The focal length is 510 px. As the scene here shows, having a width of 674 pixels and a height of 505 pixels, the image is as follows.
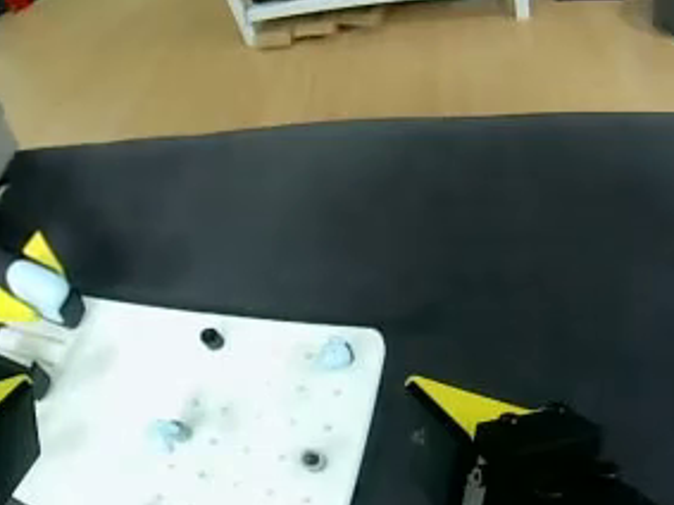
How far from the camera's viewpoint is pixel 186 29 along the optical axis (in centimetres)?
223.6

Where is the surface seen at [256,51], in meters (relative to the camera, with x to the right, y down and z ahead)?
(-0.313, -0.823, 1.933)

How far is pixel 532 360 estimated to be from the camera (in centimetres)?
25.8

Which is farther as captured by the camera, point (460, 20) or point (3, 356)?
point (460, 20)

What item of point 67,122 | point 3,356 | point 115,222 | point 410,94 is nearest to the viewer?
point 3,356

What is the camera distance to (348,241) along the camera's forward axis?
33.4cm

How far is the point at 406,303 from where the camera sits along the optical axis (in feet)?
0.974

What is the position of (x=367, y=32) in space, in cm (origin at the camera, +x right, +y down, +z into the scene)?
(14.5, -84.7, 183.3)

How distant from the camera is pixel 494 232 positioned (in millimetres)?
311

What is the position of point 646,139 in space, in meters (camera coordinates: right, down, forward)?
(0.237, -0.077, 0.321)

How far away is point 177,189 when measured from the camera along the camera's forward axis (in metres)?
0.405

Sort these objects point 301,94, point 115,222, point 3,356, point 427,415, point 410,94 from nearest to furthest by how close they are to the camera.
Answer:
point 427,415, point 3,356, point 115,222, point 410,94, point 301,94

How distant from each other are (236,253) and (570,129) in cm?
26.4

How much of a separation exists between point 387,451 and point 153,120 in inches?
72.78

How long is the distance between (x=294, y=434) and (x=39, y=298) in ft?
0.630

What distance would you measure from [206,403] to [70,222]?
0.243m

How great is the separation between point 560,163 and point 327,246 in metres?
0.176

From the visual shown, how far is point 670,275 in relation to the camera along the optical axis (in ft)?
0.854

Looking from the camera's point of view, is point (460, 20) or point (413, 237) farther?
point (460, 20)

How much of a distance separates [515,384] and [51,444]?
28.4cm

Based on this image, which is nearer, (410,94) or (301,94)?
(410,94)

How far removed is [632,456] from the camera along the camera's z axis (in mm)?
211

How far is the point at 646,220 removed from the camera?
286 millimetres
